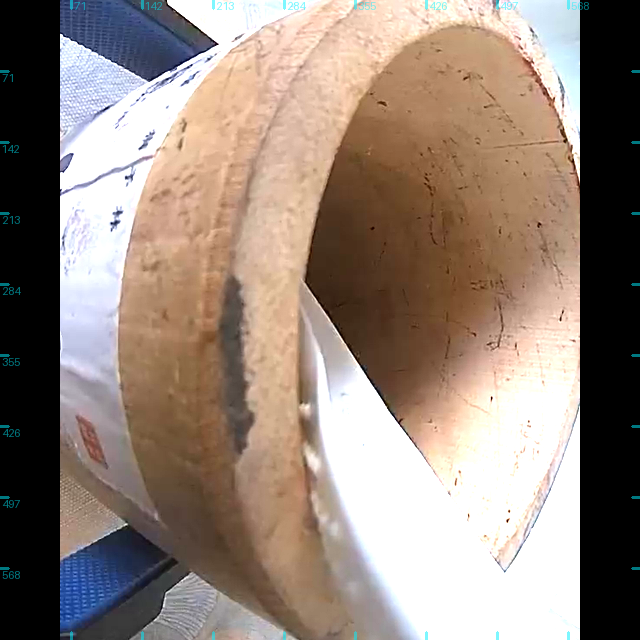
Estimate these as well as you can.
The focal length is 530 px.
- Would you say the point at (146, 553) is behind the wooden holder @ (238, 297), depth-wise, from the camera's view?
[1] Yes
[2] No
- 1
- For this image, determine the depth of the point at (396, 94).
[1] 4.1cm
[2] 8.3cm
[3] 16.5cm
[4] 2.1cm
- 2
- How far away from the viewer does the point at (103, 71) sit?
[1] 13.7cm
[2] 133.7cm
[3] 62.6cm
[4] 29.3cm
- 1
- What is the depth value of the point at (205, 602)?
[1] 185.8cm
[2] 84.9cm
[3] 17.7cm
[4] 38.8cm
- 3
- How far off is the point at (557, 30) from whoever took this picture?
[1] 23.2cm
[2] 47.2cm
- 2
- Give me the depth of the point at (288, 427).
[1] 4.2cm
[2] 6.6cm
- 1
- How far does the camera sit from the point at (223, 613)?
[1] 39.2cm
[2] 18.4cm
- 2
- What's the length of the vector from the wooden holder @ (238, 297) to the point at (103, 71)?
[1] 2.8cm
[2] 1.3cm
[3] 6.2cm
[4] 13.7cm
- 4
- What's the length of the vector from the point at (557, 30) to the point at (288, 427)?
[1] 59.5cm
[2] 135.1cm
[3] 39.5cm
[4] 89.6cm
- 1
